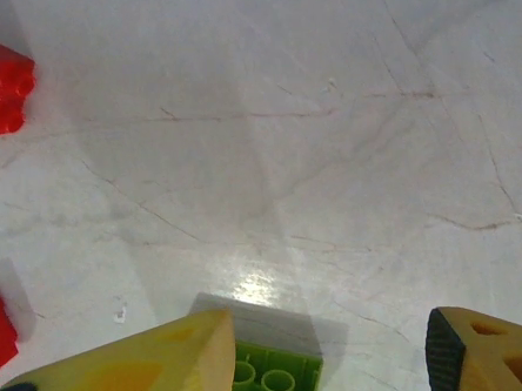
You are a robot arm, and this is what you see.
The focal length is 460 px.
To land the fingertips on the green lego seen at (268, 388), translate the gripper 2 centimetres to the left, 8 centimetres down and 5 centimetres forward.
